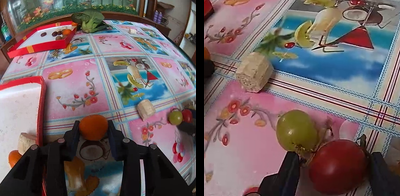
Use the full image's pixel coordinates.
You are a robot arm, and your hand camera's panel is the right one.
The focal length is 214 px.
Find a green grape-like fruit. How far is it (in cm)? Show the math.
Pixel: (296, 130)
Opposite edges: (276, 130), (317, 130)
Size in the image = 317 - 276 = 41 px
Real size ≈ 2.5 cm
Depth = focal length · real size / size in the image = 214 · 2.5 / 41 = 13.0 cm
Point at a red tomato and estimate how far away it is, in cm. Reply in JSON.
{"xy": [338, 171], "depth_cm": 10.3}
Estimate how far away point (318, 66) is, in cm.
17.2
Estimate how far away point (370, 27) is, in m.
0.19
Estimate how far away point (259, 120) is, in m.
0.15
